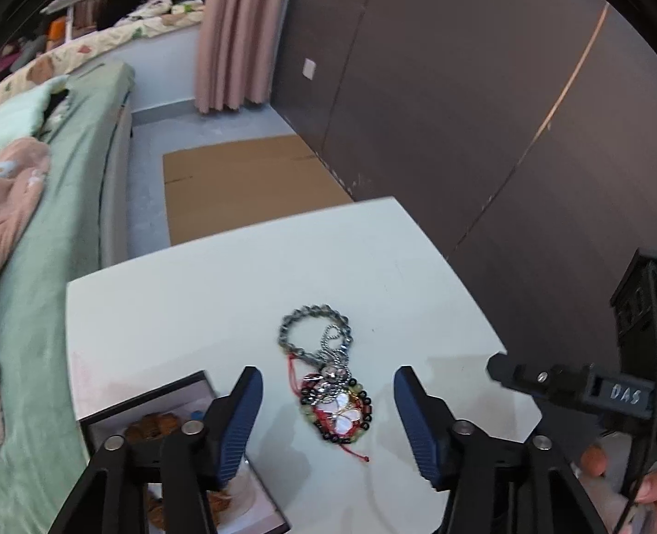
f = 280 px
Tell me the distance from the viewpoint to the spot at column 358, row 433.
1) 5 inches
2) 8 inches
2
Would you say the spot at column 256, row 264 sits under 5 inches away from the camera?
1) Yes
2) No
2
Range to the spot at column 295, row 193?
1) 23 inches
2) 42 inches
2
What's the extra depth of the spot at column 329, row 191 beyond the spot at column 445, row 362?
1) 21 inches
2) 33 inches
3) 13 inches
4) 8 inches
2
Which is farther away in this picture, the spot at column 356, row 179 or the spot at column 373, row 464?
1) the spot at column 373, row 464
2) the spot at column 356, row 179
2
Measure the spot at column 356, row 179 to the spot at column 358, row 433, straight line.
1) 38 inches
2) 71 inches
1
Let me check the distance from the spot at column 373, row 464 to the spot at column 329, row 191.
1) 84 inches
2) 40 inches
2
